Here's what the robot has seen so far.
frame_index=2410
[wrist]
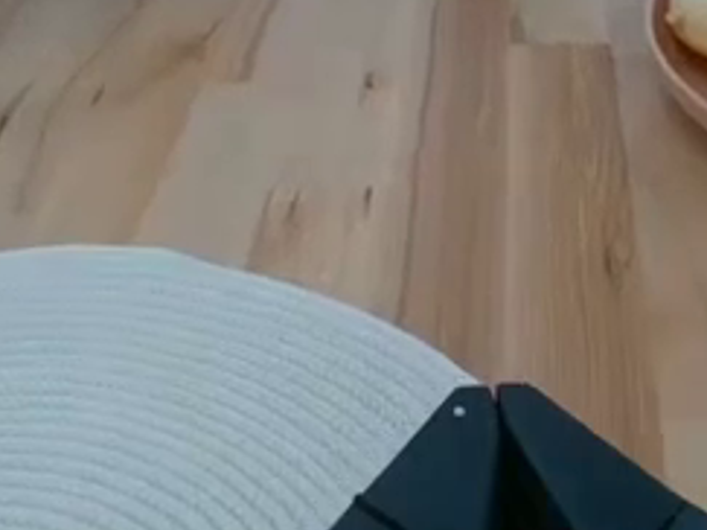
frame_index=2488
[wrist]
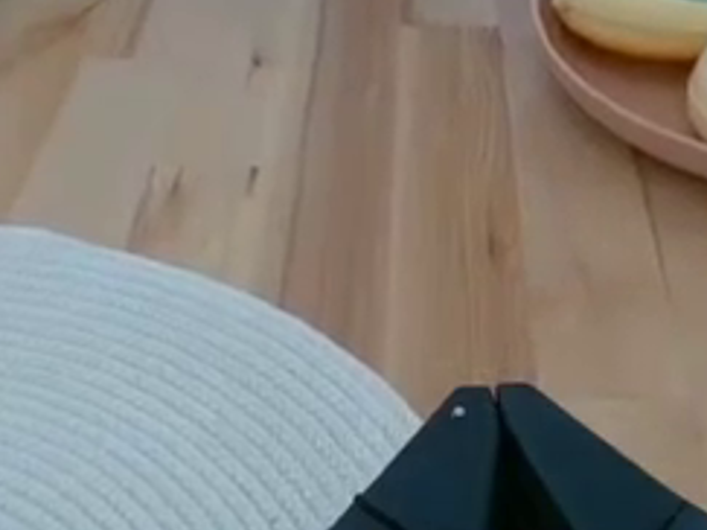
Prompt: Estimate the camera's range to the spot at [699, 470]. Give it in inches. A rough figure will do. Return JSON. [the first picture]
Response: {"result_in": 10}

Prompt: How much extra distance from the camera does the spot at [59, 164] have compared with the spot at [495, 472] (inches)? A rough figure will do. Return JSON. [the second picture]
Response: {"result_in": 11}

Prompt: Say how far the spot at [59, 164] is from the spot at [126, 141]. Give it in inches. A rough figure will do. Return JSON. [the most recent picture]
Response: {"result_in": 1}

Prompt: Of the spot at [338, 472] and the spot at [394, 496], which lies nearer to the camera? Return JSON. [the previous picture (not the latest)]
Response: {"result": "spot at [394, 496]"}

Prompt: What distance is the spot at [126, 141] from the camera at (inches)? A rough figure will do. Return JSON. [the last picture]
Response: {"result_in": 14}

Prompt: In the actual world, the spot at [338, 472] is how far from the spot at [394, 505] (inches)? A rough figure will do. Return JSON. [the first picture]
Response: {"result_in": 7}

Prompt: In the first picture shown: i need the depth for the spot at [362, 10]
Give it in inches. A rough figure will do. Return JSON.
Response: {"result_in": 18}

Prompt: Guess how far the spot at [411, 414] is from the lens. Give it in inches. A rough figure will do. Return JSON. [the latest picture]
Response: {"result_in": 10}

